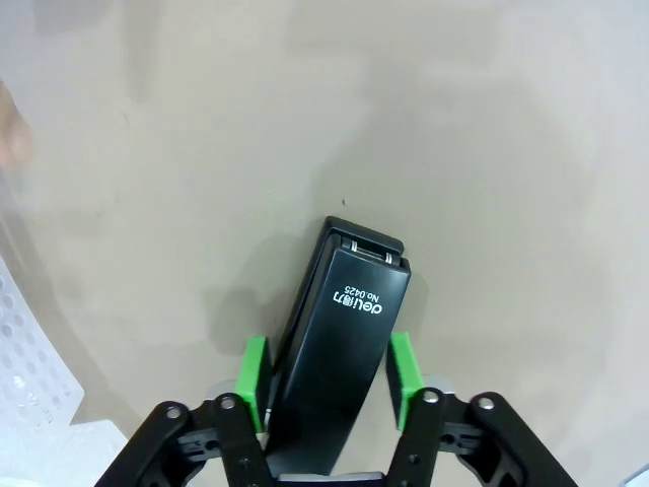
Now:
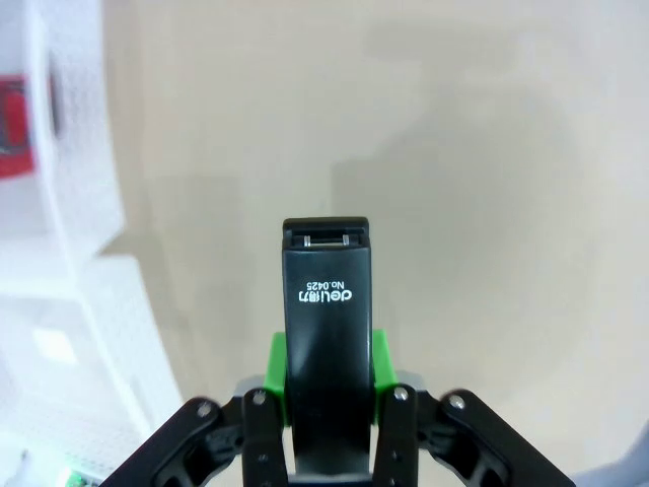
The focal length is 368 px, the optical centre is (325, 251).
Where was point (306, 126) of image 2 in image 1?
[214, 237]
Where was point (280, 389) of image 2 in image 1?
on the gripper
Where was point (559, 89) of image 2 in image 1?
[536, 49]
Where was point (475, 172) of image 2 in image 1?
[461, 212]
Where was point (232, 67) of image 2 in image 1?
[101, 195]
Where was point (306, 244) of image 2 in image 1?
moved
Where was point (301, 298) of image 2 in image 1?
moved
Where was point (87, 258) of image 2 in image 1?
[54, 452]
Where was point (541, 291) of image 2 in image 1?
[587, 314]
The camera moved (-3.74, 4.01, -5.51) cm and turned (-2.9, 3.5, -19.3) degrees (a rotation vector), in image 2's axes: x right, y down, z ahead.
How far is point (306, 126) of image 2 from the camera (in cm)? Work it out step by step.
Same point in image 1: (214, 237)
Lens distortion: small
With the camera's turn undone = (214, 237) rotated by (2.9, -3.5, 19.3) degrees = (203, 177)
Shift in x = 203 - 306 = -103 px
Pixels from centre = 203 - 325 = -122 px
Depth = (focal length * move right - pixels from centre * move ahead) / shift = (368 * (-3.74) - (-122) * (-5.51)) / (-103) = (-1376.32 - 672.22) / (-103) = -2048.54 / (-103) = 19.9 cm
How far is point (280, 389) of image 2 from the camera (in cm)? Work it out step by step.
Same point in image 1: it moves with the camera, so can't triangulate
Estimated depth ~ 10.9 cm
